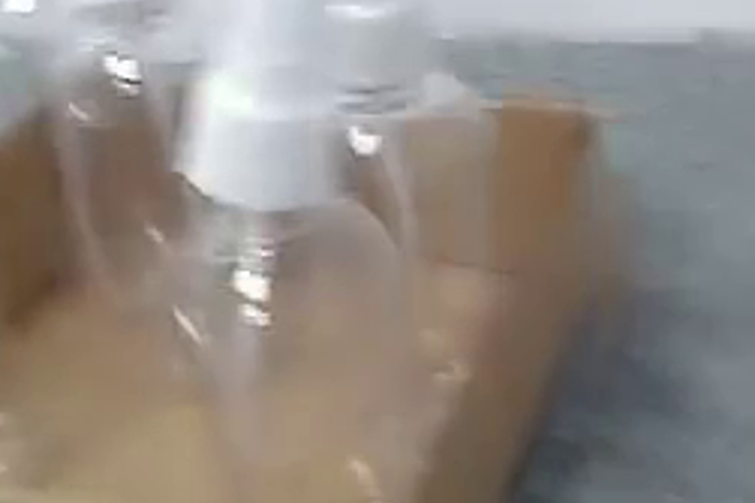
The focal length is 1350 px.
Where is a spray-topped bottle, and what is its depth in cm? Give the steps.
Location: (124, 55)
Edges: (59, 50), (182, 44)
Size in the image = √((182 − 59)² + (50 − 44)²) = 123 px
Physical size ≈ 2.9 cm
Depth = focal length × physical size / size in the image = 1350 × 2.9 / 123 = 31.8 cm
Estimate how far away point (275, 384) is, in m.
0.368
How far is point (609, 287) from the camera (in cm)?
39.3
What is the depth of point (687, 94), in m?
0.471
